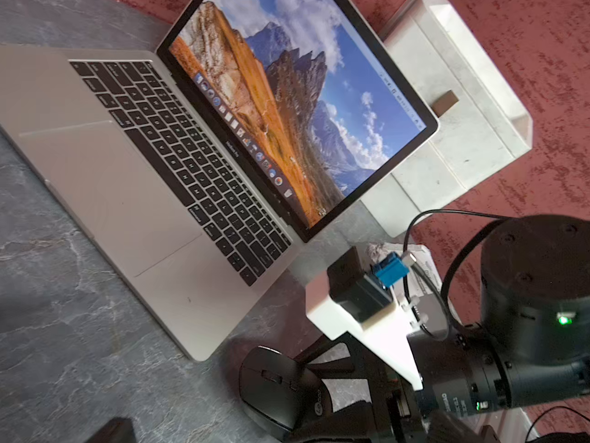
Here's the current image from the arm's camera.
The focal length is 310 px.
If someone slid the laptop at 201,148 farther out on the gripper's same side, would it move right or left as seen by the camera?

left

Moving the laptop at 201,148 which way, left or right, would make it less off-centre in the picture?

right

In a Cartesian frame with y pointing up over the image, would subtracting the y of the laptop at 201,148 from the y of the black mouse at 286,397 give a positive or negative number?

negative

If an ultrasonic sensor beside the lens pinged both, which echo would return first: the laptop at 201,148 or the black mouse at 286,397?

the black mouse

